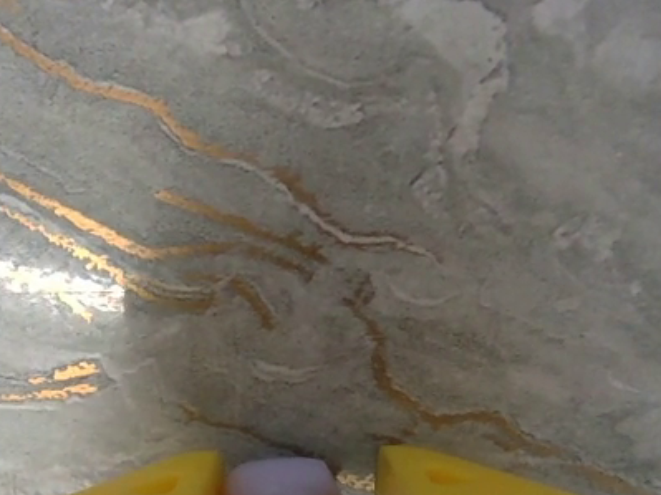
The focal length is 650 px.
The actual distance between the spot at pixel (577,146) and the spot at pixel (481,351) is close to 2.9 cm.
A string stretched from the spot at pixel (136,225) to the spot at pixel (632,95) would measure 6.1 cm.
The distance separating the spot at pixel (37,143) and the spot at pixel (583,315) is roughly 7.2 cm.
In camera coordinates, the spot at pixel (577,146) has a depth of 7.6 cm.
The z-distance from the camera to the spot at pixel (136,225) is 8.1 cm.
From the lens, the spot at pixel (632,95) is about 7.3 cm away.
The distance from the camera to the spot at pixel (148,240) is 8.2 cm.
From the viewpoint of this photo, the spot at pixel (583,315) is 8.4 cm away.
